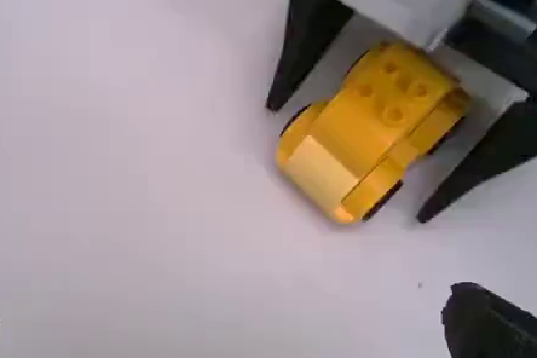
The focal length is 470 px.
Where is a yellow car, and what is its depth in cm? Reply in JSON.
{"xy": [363, 130], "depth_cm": 20.8}
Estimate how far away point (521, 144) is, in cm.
19.0
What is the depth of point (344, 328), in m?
0.23
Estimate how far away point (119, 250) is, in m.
0.25
